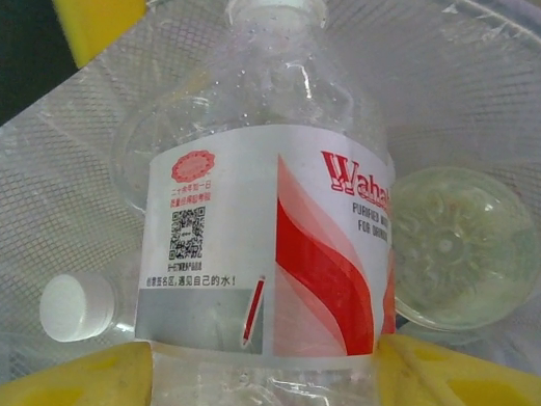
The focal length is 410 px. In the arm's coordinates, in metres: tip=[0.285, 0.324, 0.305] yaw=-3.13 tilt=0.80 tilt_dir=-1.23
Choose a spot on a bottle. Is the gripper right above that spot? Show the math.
Bottle: at (255, 168)
Spot straight below the gripper: (264, 358)
Error right in the picture ~ 0.004 m
Error up in the picture ~ 0.040 m
Picture right, in the arm's axes = (cos(yaw), sin(yaw)) = (cos(-3.13), sin(-3.13)) = (-1.000, -0.012)
Picture up, in the arm's axes = (-sin(yaw), cos(yaw)) = (0.012, -1.000)
Move = error right * picture right + error up * picture up = 0.004 * (-1.000, -0.012) + 0.040 * (0.012, -1.000) = (-0.004, -0.040) m
Target = tip + move = (0.285, 0.324) + (-0.004, -0.040) = (0.281, 0.284) m
Length of the move = sqrt((-0.004)**2 + (-0.040)**2) = 0.040 m
Lined up (within 0.02 m)? 0.040 >= 0.02, so no
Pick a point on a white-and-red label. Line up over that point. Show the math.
White-and-red label: at (267, 262)
Spot straight below the gripper: (264, 358)
Error right in the picture ~ 0.006 m
Error up in the picture ~ 0.019 m
Picture right, in the arm's axes = (cos(yaw), sin(yaw)) = (cos(-3.13), sin(-3.13)) = (-1.000, -0.012)
Picture up, in the arm's axes = (-sin(yaw), cos(yaw)) = (0.012, -1.000)
Move = error right * picture right + error up * picture up = 0.006 * (-1.000, -0.012) + 0.019 * (0.012, -1.000) = (-0.006, -0.019) m
Target = tip + move = (0.285, 0.324) + (-0.006, -0.019) = (0.279, 0.305) m
Length of the move = sqrt((-0.006)**2 + (-0.019)**2) = 0.01992 m
Lined up to begin with (within 0.02 m)? 0.01992 < 0.02, so yes
